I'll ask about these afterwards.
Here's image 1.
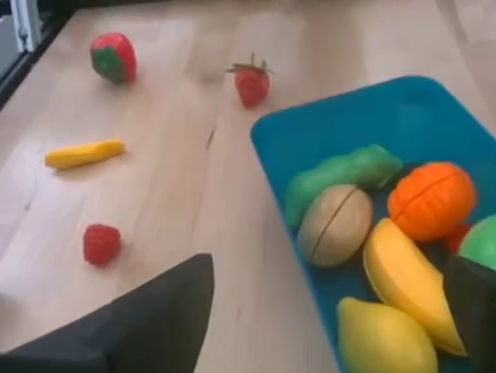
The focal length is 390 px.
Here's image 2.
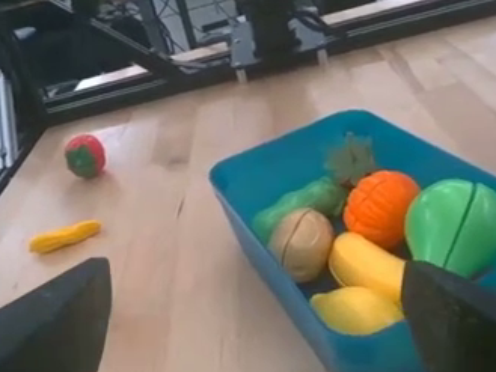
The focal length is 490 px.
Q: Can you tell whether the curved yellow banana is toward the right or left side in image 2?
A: left
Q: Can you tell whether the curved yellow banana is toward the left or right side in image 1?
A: right
